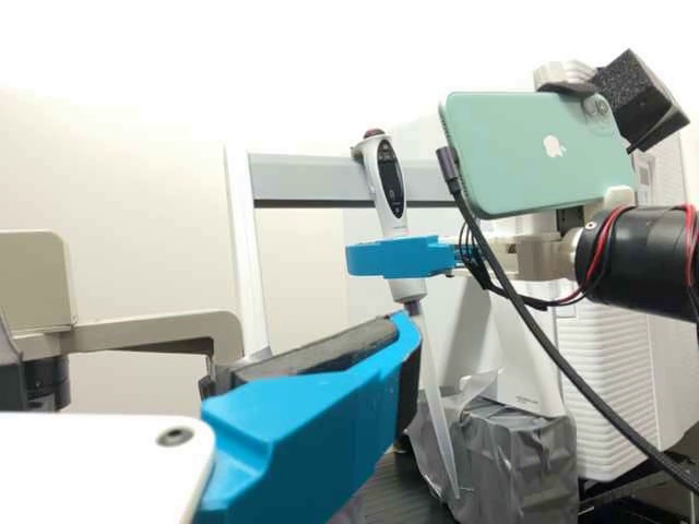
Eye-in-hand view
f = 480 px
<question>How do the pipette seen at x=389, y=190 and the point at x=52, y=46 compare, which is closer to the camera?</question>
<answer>The pipette seen at x=389, y=190 is closer to the camera.</answer>
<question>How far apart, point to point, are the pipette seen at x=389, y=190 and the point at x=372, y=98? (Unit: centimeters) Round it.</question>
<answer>Roughly 76 centimetres in a straight line.</answer>
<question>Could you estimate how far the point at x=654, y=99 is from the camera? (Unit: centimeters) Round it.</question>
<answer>44 centimetres or so.</answer>
